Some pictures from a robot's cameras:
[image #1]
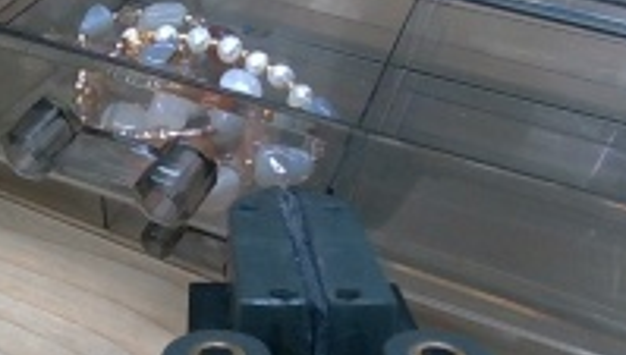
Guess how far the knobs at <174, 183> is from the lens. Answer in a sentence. In this image, the depth of the knobs at <174, 183> is roughly 121 millimetres.
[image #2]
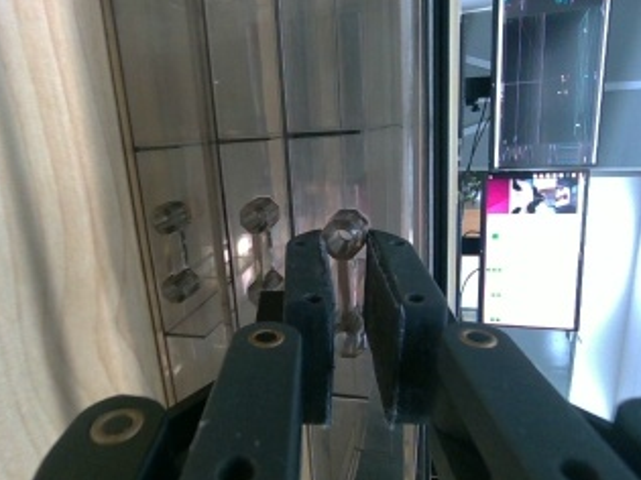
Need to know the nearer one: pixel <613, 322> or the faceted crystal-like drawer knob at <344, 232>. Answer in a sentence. Of the two, pixel <613, 322> and the faceted crystal-like drawer knob at <344, 232>, the one nearest the camera is the faceted crystal-like drawer knob at <344, 232>.
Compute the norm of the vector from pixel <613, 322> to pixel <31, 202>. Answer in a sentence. The Euclidean distance from pixel <613, 322> to pixel <31, 202> measures 3693 millimetres.
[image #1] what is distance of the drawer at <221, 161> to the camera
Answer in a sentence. Looking through the camera, the drawer at <221, 161> is about 122 millimetres away.
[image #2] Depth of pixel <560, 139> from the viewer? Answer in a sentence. Along the camera's viewing axis, pixel <560, 139> is 1876 millimetres out.
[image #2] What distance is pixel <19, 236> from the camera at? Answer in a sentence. The depth at pixel <19, 236> is 115 millimetres.
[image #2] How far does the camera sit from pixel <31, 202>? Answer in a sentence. From where the picture was taken, pixel <31, 202> is about 118 millimetres away.
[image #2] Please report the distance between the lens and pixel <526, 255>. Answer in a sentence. Looking through the camera, pixel <526, 255> is about 1969 millimetres away.
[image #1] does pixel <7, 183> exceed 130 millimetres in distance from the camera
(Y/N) Y
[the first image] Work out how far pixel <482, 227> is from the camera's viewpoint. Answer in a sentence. The distance from the camera to pixel <482, 227> is 103 millimetres.
